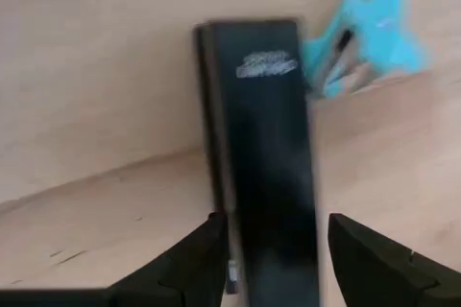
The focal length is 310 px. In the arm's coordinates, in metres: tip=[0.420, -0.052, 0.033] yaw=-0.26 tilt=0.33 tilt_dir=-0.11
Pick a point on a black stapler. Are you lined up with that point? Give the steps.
Black stapler: pixel (264, 163)
Spot straight below the gripper: (280, 230)
Error right in the picture ≈ -0.007 m
Error up in the picture ≈ 0.025 m
Picture right, in the arm's axes = (cos(yaw), sin(yaw)) = (cos(-0.26), sin(-0.26)) = (0.966, -0.257)
Picture up, in the arm's axes = (-sin(yaw), cos(yaw)) = (0.257, 0.966)
Move = error right · picture right + error up · picture up = -0.007 · (0.966, -0.257) + 0.025 · (0.257, 0.966) = (0.000, 0.026) m
Goal = tip + move = (0.420, -0.052) + (0.000, 0.026) = (0.420, -0.026) m
Distance to move = √(0.000² + 0.026²) = 0.026 m
Lined up (within 0.02 m)? 0.026 ≥ 0.02, so no
